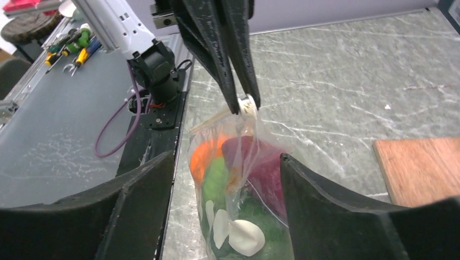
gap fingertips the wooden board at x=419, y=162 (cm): 39.5
